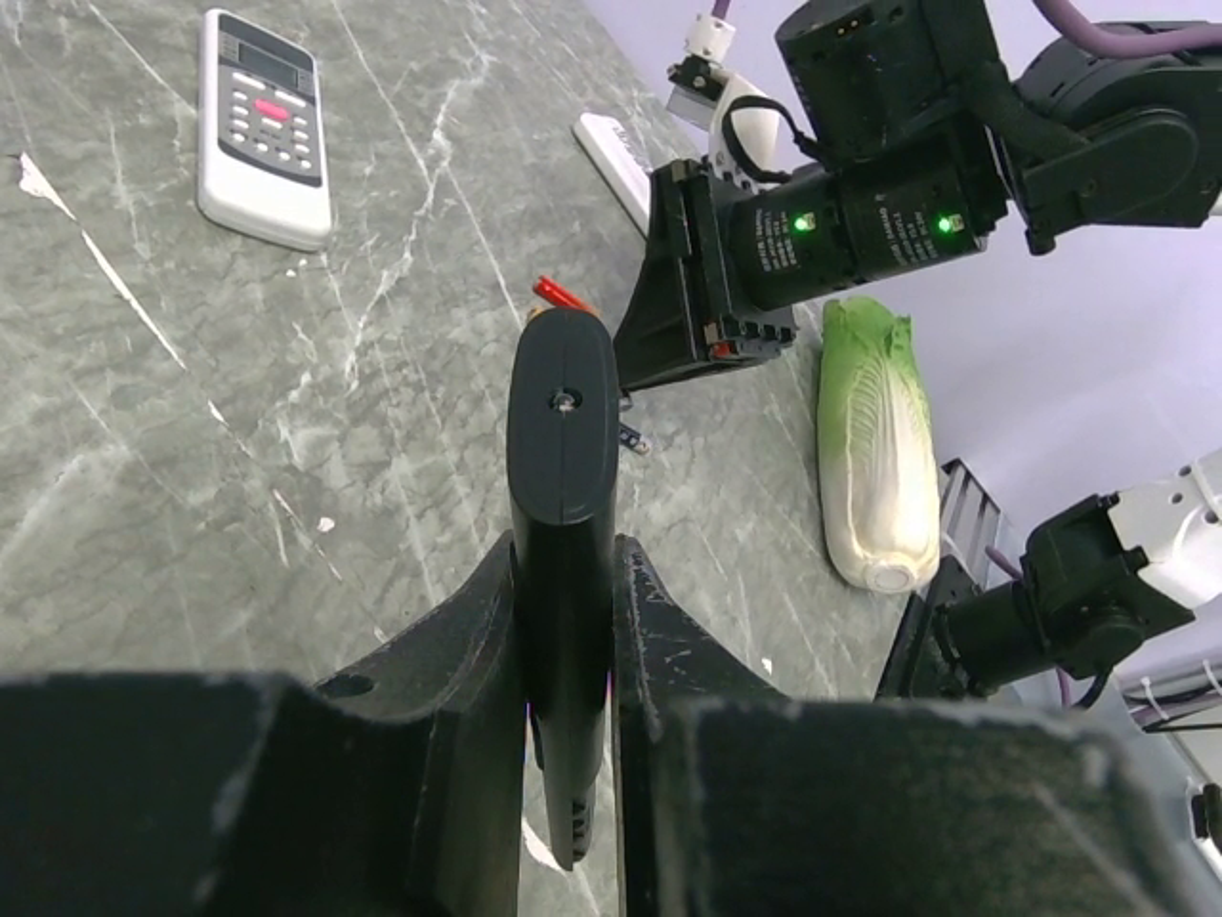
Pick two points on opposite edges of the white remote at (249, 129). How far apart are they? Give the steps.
True span: about 5.6 cm
Endpoints: (198, 128), (321, 131)
Span in pixels = sqrt((321 - 198)^2 + (131 - 128)^2) = 123 px
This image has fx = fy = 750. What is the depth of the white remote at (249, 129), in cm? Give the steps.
Distance = focal length * true span / span in pixels = 750 * 5.6 / 123 = 34.1 cm
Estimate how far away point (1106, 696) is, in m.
0.71
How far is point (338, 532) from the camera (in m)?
0.28
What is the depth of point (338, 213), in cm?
36.4
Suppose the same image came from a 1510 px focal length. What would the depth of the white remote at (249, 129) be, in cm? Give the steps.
Distance = focal length * true span / span in pixels = 1510 * 5.6 / 123 = 68.7 cm
